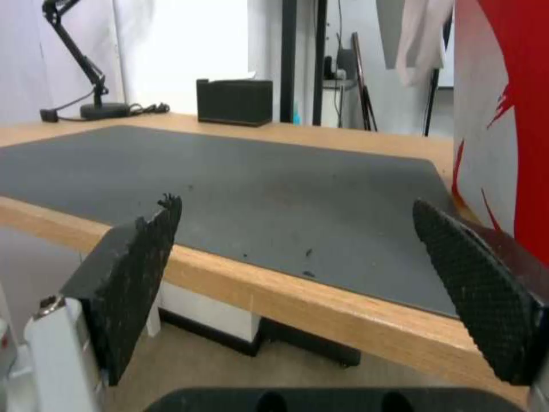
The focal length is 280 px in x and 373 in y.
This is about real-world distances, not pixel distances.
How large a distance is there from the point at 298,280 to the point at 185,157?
0.376 meters

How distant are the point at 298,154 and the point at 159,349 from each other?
1.069 metres

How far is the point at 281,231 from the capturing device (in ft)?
1.002

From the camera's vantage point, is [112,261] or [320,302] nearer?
[112,261]

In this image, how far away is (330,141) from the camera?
0.680 m

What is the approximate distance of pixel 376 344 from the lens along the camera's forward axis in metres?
0.204

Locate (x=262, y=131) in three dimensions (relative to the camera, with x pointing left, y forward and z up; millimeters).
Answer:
(36, 761, 155)

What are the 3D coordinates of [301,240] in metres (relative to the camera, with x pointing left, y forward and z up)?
(-0.027, 0.292, -0.025)

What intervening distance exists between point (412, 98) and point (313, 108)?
5.894ft

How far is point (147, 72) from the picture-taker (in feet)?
3.441

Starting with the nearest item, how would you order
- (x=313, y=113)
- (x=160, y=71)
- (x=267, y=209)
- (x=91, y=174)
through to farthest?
(x=267, y=209) → (x=91, y=174) → (x=160, y=71) → (x=313, y=113)

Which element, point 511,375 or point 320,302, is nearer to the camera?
point 511,375

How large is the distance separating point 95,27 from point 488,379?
4.322ft

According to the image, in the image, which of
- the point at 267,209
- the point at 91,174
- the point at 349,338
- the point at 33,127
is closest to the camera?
the point at 349,338

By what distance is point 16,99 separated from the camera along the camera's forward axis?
3.570ft

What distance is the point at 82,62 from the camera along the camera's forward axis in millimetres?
895

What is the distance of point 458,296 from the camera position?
0.098 metres

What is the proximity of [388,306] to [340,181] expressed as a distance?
0.804 feet

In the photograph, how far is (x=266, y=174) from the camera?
0.461m

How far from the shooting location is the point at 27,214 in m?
0.360

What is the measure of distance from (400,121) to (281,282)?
3.126m

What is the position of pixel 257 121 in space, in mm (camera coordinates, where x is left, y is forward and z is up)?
(51, 808, 189)

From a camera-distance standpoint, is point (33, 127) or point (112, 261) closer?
point (112, 261)
